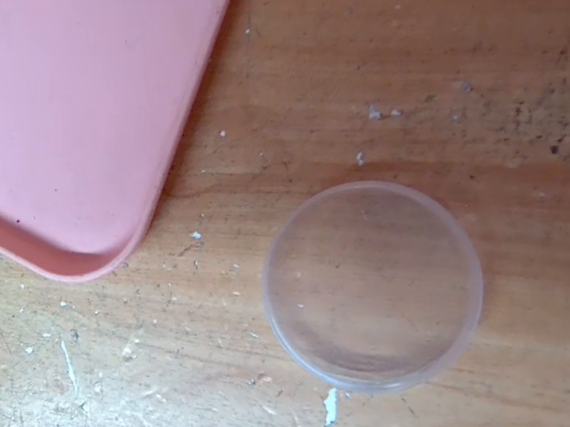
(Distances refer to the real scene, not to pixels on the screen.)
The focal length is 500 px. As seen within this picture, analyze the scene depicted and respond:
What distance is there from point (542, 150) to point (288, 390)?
0.105 metres

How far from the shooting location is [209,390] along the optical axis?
0.617ft

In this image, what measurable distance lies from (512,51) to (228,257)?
0.104 m

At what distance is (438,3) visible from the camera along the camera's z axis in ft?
0.601

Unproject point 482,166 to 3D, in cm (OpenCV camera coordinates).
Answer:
(5.7, -1.3, 18.2)

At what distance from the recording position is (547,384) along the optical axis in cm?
18.1

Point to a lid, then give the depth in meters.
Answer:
(373, 285), 0.184 meters

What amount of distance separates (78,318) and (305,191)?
3.99 inches

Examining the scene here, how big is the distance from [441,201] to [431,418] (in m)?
0.066

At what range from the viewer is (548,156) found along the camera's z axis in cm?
18.1

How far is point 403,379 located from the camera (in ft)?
0.599

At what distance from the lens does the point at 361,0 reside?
0.185 meters

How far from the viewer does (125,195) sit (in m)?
0.189

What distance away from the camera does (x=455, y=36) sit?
0.600 ft

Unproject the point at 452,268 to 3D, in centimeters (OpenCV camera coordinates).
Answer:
(5.0, 1.7, 18.3)
